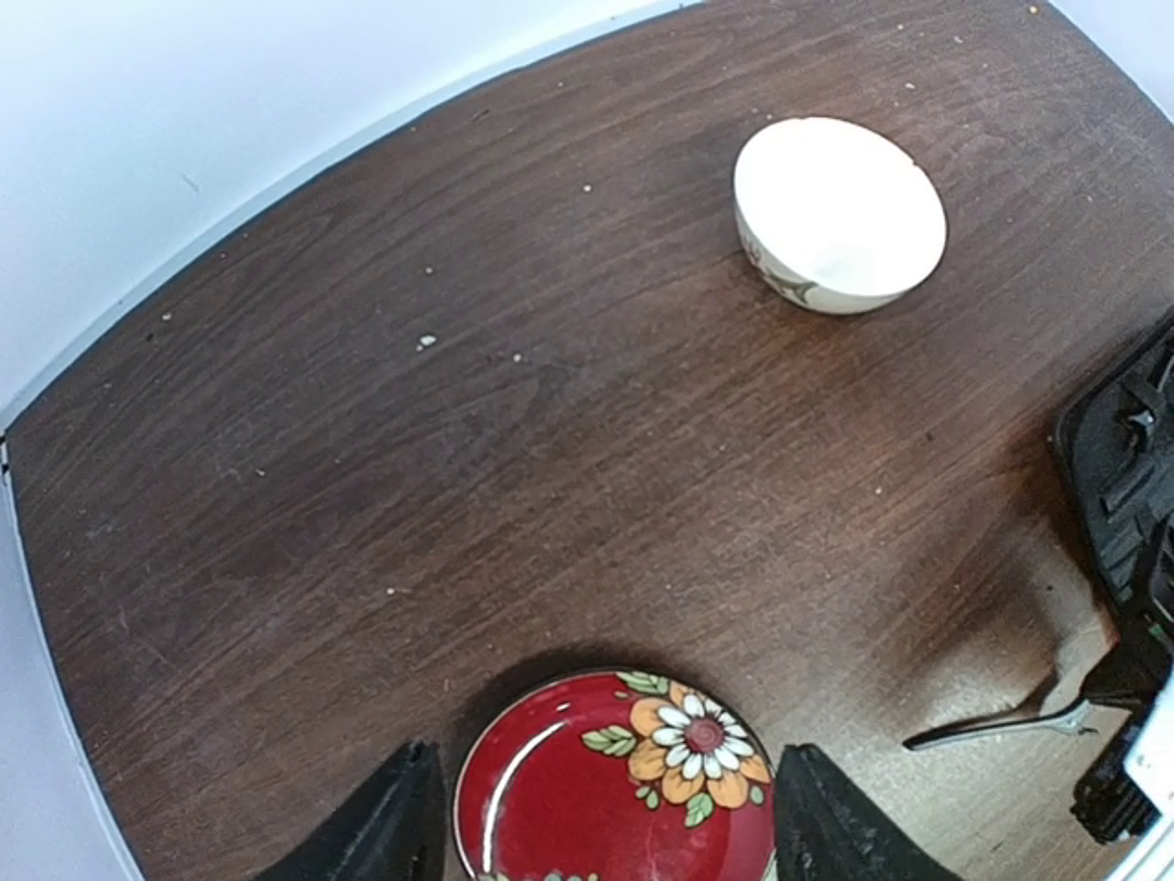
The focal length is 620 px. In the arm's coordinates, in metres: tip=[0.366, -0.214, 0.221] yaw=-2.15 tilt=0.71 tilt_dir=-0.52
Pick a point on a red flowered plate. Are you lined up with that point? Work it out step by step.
Red flowered plate: pixel (624, 791)
Where the gripper would land if lowered straight down: (627, 687)
Gap right in the image ≈ -0.001 m
Gap up in the image ≈ -0.055 m
Image right, in the arm's axes = (cos(yaw), sin(yaw)) = (cos(-2.15), sin(-2.15)) = (-0.547, -0.837)
Image up, in the arm's axes = (-sin(yaw), cos(yaw)) = (0.837, -0.547)
Move = gap right · image right + gap up · image up = -0.001 · (-0.547, -0.837) + (-0.055) · (0.837, -0.547) = (-0.045, 0.031) m
New position = tip + move = (0.366, -0.214) + (-0.045, 0.031) = (0.321, -0.183) m
Length of the move = √((-0.045)² + 0.031²) = 0.055 m
Lined up (within 0.02 m)? 0.055 ≥ 0.02, so no
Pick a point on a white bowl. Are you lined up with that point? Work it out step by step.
White bowl: pixel (842, 210)
Where the gripper would land if lowered straight down: (627, 687)
Gap right in the image ≈ 0.115 m
Gap up in the image ≈ 0.232 m
Image right, in the arm's axes = (cos(yaw), sin(yaw)) = (cos(-2.15), sin(-2.15)) = (-0.547, -0.837)
Image up, in the arm's axes = (-sin(yaw), cos(yaw)) = (0.837, -0.547)
Move = gap right · image right + gap up · image up = 0.115 · (-0.547, -0.837) + 0.232 · (0.837, -0.547) = (0.131, -0.223) m
New position = tip + move = (0.366, -0.214) + (0.131, -0.223) = (0.497, -0.437) m
Length of the move = √(0.131² + (-0.223)²) = 0.259 m
Lined up (within 0.02 m)? 0.259 ≥ 0.02, so no
